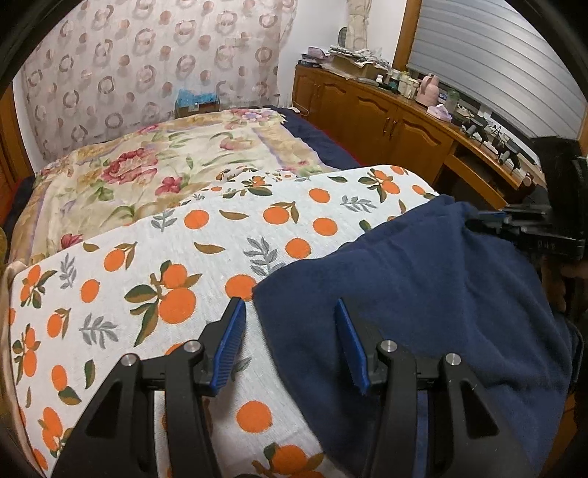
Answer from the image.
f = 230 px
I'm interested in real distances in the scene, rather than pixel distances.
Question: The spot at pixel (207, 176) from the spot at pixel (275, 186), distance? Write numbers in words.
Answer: fifty-two centimetres

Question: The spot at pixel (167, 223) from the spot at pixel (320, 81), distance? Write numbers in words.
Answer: one hundred eighty centimetres

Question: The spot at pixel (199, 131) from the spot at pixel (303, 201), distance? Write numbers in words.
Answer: ninety-two centimetres

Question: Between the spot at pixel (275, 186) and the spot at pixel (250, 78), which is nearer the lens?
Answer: the spot at pixel (275, 186)

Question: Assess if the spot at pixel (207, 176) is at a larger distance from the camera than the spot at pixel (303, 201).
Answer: yes

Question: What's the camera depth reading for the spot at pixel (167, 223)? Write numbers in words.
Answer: sixteen centimetres

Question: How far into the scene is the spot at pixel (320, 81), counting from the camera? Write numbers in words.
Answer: one hundred forty-two centimetres

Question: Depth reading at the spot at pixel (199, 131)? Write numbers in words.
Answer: eighty-six centimetres

